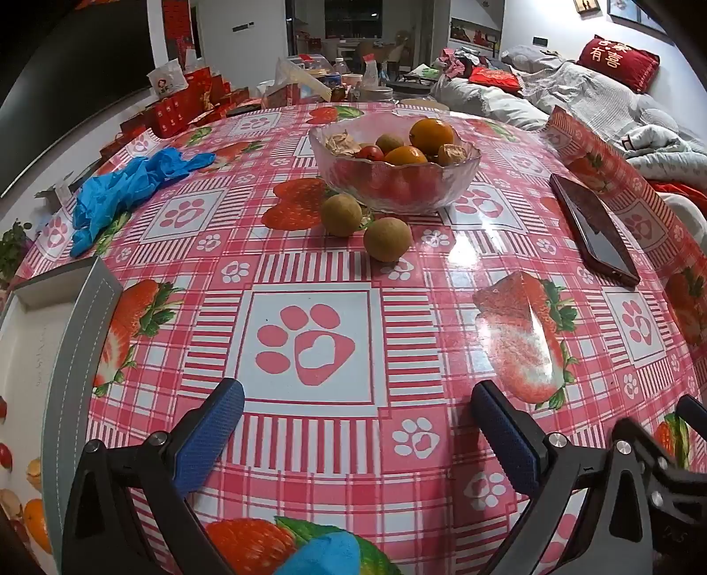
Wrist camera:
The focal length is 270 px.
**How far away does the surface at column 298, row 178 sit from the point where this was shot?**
Roughly 225 millimetres.

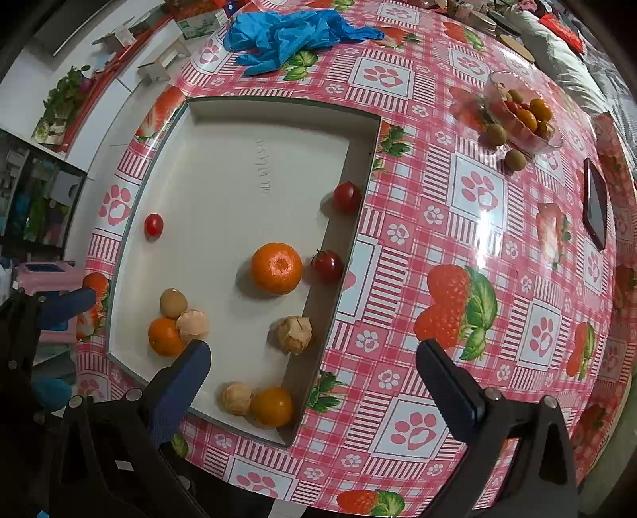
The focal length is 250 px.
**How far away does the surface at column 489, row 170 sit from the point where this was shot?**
Roughly 199 millimetres.

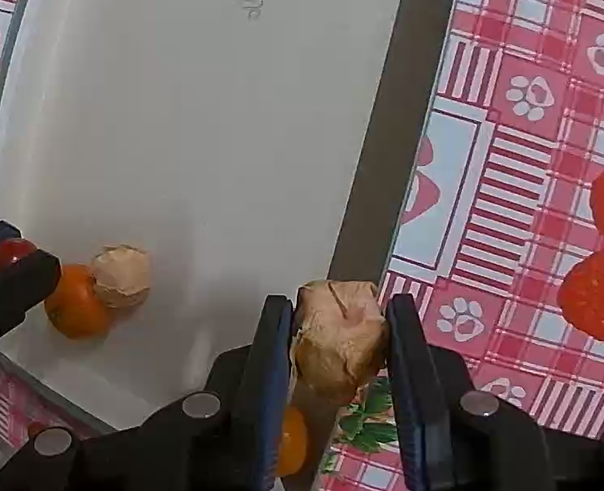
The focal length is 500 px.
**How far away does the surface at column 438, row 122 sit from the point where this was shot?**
Roughly 189 millimetres.

